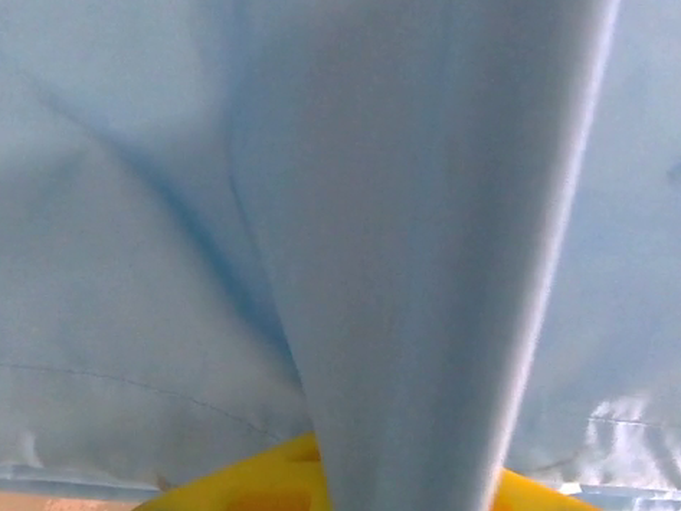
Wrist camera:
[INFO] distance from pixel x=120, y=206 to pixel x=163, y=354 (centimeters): 4.0
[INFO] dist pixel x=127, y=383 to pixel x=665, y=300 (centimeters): 17.8
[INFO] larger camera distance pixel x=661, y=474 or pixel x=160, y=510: pixel x=661, y=474
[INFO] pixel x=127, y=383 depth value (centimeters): 15.4
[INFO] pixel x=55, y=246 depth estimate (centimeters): 14.7
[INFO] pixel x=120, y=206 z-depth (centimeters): 14.6
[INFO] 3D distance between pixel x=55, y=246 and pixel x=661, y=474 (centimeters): 20.8
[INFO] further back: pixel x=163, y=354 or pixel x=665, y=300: pixel x=665, y=300
